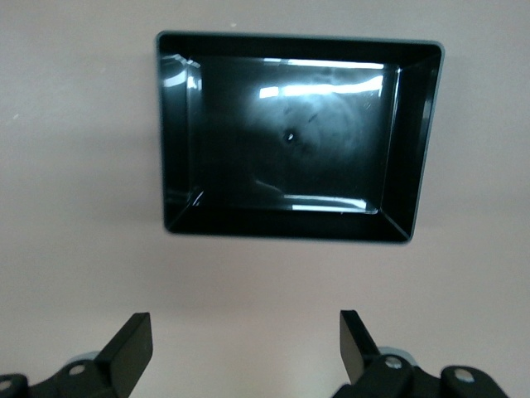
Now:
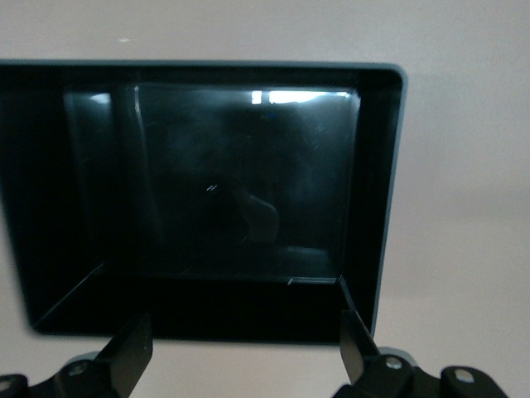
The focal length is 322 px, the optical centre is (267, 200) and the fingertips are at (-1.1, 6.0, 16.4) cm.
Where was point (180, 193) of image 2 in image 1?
[264, 141]
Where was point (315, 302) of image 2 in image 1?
[365, 222]
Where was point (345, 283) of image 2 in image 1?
[386, 212]
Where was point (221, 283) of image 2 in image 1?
[290, 212]
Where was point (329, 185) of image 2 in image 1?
[375, 137]
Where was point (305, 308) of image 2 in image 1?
[359, 225]
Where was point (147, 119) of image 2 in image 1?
[245, 84]
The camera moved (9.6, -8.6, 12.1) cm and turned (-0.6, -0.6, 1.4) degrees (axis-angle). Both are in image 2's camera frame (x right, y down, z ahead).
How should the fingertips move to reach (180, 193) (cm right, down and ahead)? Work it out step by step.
Match in image 1: (264, 141)
Lens distortion: small
Corrected for the turn = (264, 141) rotated by (0.6, 0.6, -1.4) degrees = (266, 138)
Disparity in x = 266 - 180 = 86 px
Pixels from centre = 266 - 267 = -1 px
Depth = (focal length * move right - pixels from centre * move ahead) / disparity = (322 * 9.6 - (-1) * 12.1) / 86 = (3091.2 - (-12.1)) / 86 = 3103.3 / 86 = 36.1 cm
Right of the camera = (x - centre x) * depth / focal length = (180 - 267) * 36.1 / 322 = -9.8 cm
Down from the camera = (y - centre y) * depth / focal length = (193 - 200) * 36.1 / 322 = -0.8 cm
Offset = (right, down, depth) - fingertips = (-9.8, -0.8, 36.1) - (-1.1, 6.0, 16.4) = (-8.7, -6.8, 19.7) cm
Between the fingers? no
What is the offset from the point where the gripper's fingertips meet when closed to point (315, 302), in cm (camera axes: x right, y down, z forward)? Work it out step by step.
Match in image 1: (365, 222)
Lens distortion: small
Corrected for the turn = (365, 222) rotated by (0.6, 0.6, -1.4) degrees = (369, 216)
Disparity in y = 216 - 302 = -86 px
Pixels from centre = 216 - 200 = 16 px
Depth = (focal length * move down - pixels from centre * move ahead) / disparity = (322 * (-8.6) - 16 * 12.1) / (-86) = (-2769.2 - 193.6) / (-86) = -2962.8 / (-86) = 34.5 cm
Right of the camera = (x - centre x) * depth / focal length = (315 - 267) * 34.5 / 322 = 5.1 cm
Down from the camera = (y - centre y) * depth / focal length = (302 - 200) * 34.5 / 322 = 10.9 cm
Offset = (right, down, depth) - fingertips = (5.1, 10.9, 34.5) - (-1.1, 6.0, 16.4) = (6.2, 4.9, 18.1) cm
Between the fingers? no
